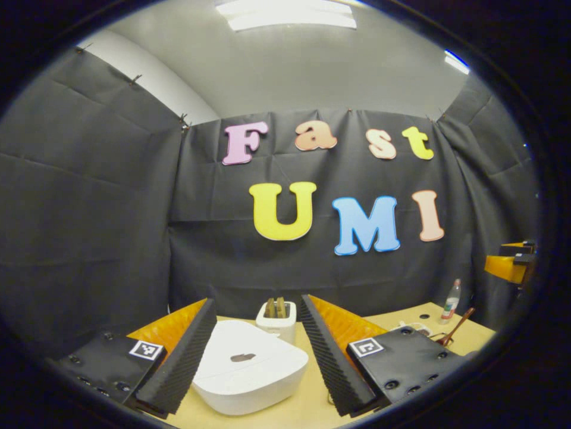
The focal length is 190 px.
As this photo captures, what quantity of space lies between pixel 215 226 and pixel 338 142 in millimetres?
914

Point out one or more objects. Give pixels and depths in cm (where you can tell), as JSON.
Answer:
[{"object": "white rice cooker", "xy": [248, 369]}, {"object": "white toaster", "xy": [277, 324], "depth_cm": 53.7}]

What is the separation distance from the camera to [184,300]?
90.7cm

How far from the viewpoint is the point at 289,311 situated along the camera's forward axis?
64.4 centimetres

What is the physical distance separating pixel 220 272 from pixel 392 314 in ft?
3.165

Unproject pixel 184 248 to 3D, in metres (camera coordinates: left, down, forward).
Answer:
(0.588, 0.231, 0.985)

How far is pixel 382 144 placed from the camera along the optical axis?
3.225 ft

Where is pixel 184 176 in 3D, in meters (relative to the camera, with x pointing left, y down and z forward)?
(0.675, -0.304, 1.133)

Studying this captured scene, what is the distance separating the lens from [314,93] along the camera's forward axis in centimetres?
219.9

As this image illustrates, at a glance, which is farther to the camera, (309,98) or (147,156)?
(309,98)

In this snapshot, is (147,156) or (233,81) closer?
(147,156)

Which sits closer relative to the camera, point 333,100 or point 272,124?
point 272,124

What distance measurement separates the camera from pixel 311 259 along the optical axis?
3.028ft

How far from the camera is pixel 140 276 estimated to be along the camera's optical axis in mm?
742

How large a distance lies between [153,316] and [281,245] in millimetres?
897

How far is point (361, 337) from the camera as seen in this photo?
82 millimetres

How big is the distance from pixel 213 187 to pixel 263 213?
0.370 m

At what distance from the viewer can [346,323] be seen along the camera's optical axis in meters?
0.100
